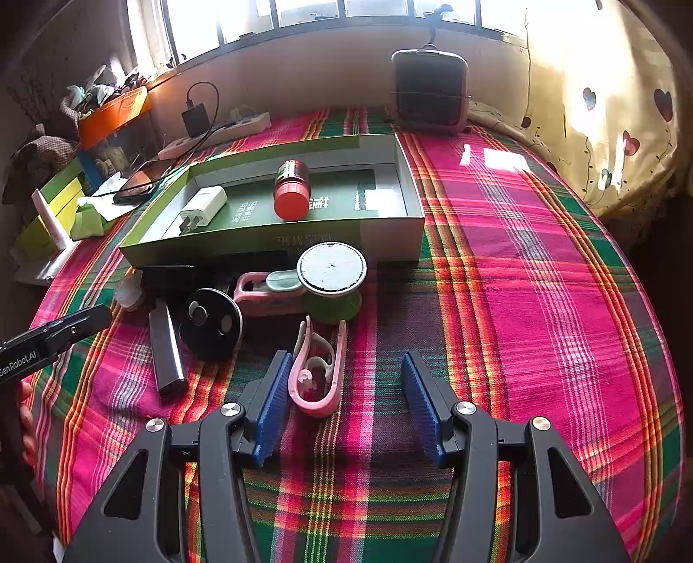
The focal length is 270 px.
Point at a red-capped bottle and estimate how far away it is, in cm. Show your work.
Position in the image: (292, 188)
Edge pixels: (273, 190), (311, 190)
Apparent span = 311 - 273 = 38 px
Physical span: about 2.8 cm
Distance = focal length * physical span / apparent span = 270 * 2.8 / 38 = 19.9 cm
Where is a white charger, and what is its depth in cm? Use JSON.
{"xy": [203, 209], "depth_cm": 21.2}
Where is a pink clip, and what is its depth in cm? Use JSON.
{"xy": [318, 372], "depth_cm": 12.6}
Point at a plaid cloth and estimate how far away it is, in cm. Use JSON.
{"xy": [497, 282], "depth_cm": 15.2}
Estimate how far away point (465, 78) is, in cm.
25.4
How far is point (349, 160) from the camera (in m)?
0.254
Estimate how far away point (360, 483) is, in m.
0.093
